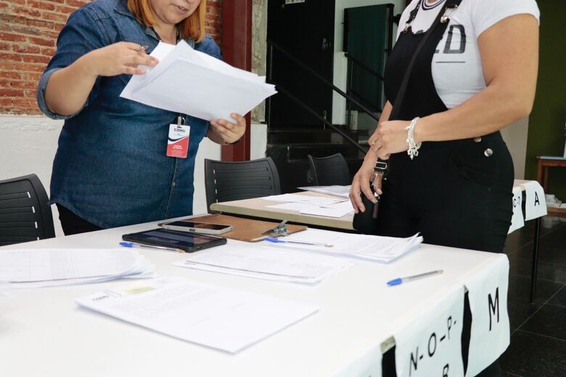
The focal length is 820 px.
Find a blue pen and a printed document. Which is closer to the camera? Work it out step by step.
Blue pen: pixel (290, 241), depth ≈ 157.7 cm
Printed document: pixel (199, 312), depth ≈ 117.0 cm
Comparison: 117.0 < 157.7
Closer: printed document
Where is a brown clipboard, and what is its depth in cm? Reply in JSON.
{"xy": [243, 226], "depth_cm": 171.2}
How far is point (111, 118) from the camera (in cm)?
167.1
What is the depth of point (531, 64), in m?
1.479
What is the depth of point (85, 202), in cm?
169.6
